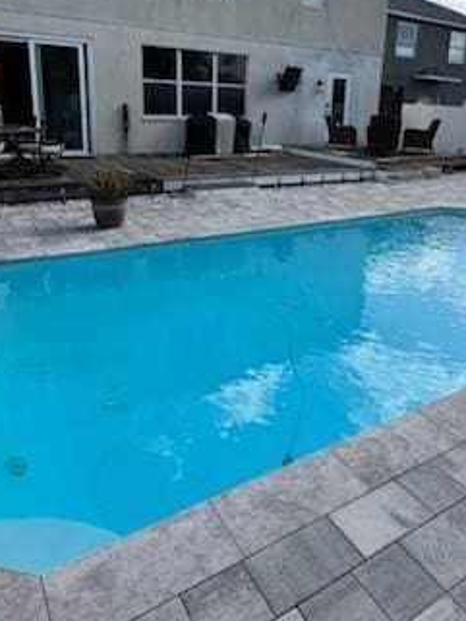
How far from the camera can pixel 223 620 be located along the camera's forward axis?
6.41 feet

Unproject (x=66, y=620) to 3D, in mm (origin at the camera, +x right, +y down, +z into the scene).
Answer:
(-531, 989, 1979)

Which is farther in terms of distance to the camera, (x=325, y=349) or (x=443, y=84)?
(x=443, y=84)

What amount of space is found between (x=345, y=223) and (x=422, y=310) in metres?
2.46

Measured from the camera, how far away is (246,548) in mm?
2219

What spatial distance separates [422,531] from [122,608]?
1197 mm

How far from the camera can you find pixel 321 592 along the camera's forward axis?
2.02 m

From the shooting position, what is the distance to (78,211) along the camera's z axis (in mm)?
7311

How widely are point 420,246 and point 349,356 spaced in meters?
3.37

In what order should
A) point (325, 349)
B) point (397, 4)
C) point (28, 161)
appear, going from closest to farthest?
point (325, 349) → point (28, 161) → point (397, 4)

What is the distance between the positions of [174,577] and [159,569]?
2.8 inches

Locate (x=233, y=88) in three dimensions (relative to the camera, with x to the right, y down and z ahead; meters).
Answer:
(0.02, -5.35, 11.50)

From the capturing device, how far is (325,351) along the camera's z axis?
4613 millimetres

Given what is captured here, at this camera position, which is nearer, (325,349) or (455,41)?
(325,349)

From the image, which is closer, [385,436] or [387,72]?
[385,436]

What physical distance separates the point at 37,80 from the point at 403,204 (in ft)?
23.6

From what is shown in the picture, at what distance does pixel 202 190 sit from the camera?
8.73 meters

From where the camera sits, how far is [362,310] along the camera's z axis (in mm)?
5377

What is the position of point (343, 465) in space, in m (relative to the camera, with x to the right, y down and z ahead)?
(0.56, 0.74, 2.68)

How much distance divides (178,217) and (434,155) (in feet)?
27.0

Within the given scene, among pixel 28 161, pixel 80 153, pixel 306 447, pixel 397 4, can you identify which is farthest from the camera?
pixel 397 4

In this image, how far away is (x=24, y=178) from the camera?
7915 mm

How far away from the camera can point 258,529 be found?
231 cm
